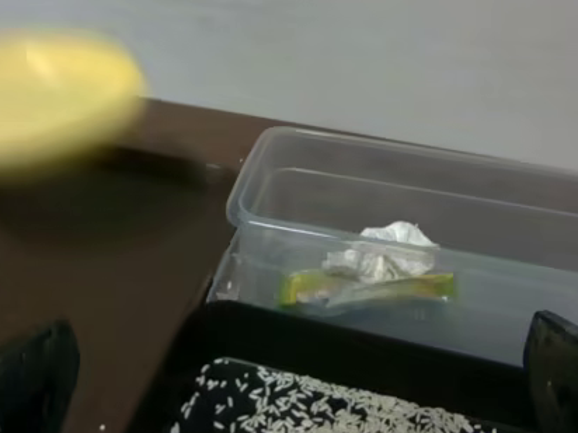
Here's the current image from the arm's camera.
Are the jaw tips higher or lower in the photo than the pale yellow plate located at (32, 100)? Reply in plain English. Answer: The jaw tips are lower in the photo.
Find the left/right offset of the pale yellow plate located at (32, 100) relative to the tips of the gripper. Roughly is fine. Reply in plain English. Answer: It's 18 centimeters left.
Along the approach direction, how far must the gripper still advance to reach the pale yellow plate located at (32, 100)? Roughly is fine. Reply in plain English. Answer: Approx. 24 centimeters.
